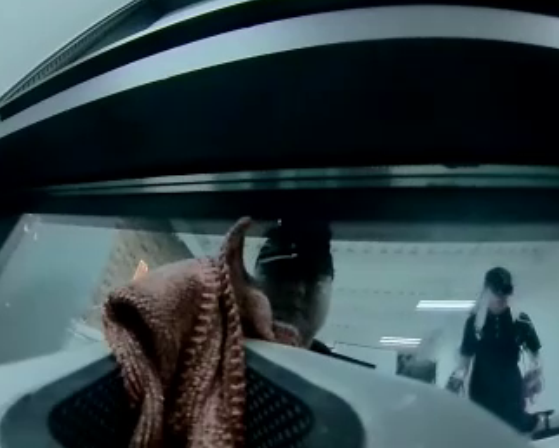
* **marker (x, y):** No marker in this image.
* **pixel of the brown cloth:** (177, 401)
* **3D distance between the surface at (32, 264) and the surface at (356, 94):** 22.0 in.
